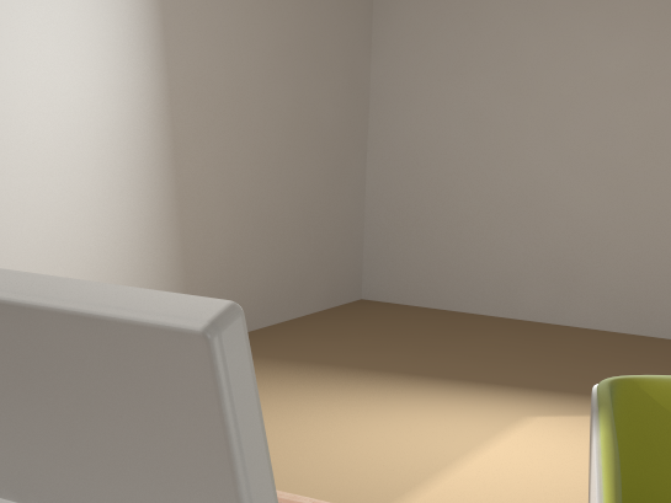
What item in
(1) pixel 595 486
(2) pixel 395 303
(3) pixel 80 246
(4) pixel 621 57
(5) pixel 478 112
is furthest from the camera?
(2) pixel 395 303

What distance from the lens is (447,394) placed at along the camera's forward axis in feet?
16.2

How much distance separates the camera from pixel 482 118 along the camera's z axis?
663 centimetres

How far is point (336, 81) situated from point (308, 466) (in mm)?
3209

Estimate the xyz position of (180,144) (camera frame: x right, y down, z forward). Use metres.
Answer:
(-0.77, -0.53, 5.43)

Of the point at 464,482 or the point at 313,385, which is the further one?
the point at 313,385

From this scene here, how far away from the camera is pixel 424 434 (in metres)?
4.35

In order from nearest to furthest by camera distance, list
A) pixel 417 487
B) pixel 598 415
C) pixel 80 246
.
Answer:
pixel 598 415 → pixel 417 487 → pixel 80 246

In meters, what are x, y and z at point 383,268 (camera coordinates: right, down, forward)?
(0.31, 0.10, 7.09)

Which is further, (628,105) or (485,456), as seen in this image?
(628,105)

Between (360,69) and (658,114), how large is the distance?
1.91 meters

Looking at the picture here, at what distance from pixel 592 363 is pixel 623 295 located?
0.87 metres

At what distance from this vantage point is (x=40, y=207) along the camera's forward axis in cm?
469

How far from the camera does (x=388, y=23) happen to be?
6894 millimetres

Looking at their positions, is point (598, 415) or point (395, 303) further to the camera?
point (395, 303)

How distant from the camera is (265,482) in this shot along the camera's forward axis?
79 cm

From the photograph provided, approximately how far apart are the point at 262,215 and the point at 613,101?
2.13 meters

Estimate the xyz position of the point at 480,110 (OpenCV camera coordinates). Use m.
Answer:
(0.90, -0.86, 6.63)

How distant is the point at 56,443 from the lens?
0.85 m

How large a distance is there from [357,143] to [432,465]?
3.29m

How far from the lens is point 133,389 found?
778mm

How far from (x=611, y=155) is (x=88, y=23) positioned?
311cm

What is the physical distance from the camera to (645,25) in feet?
19.8
